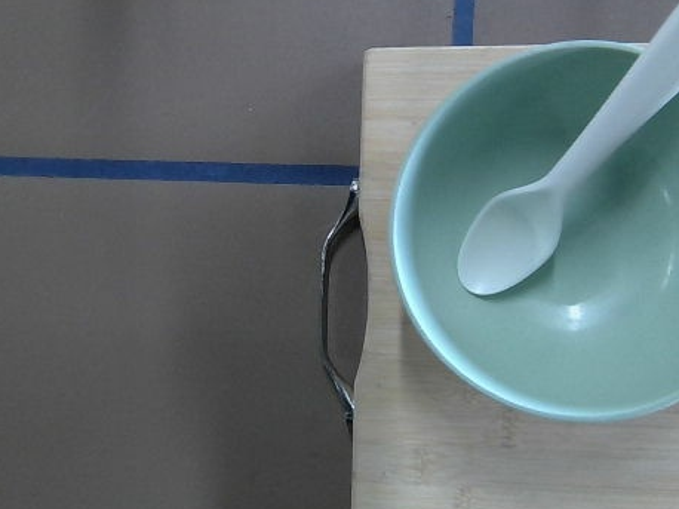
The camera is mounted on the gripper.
camera to the spot at (46, 119) distance pls
371mm
Depth to the spot at (269, 112), please.
352mm
What's the camera depth reading for the spot at (49, 319)?
367mm
how far the spot at (243, 505) from the spot at (269, 112)
199mm
Given the spot at (666, 505) and the spot at (132, 180), return the one closer to the camera.
the spot at (666, 505)
Please tell me the depth of the spot at (243, 505) as seen from the camera.
347mm
